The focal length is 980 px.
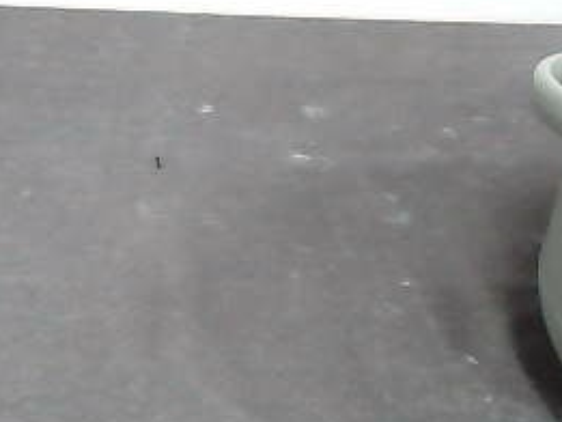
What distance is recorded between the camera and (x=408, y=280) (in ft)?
1.398

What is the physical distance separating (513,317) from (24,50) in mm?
395

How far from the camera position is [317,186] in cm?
50.5

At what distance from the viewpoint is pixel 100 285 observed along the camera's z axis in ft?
1.317

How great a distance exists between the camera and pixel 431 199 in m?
0.503

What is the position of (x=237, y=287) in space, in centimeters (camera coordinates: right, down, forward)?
(-1.8, 3.2, 41.0)

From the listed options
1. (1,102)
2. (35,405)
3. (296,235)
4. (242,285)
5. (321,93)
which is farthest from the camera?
(321,93)

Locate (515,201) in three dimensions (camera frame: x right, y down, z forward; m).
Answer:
(0.118, -0.004, 0.508)

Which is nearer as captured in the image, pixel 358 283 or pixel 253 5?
pixel 358 283

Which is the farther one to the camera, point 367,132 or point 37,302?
point 367,132

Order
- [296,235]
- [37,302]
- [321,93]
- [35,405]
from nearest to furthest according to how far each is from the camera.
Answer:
[35,405]
[37,302]
[296,235]
[321,93]

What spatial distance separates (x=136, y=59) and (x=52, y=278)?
29.0 centimetres

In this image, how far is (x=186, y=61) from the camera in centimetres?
66.4

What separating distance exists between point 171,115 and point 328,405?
279mm

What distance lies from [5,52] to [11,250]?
26.9 centimetres

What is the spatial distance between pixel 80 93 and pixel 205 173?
0.422ft

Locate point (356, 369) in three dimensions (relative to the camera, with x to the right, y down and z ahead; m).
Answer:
(0.028, 0.059, 0.364)

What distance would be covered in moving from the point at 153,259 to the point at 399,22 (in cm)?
41.9

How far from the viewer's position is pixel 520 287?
43.0cm

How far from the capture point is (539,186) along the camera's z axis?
52.7cm

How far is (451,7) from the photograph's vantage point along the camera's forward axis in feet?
2.624

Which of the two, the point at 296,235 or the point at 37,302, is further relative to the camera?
the point at 296,235

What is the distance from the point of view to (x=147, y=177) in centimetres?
49.9
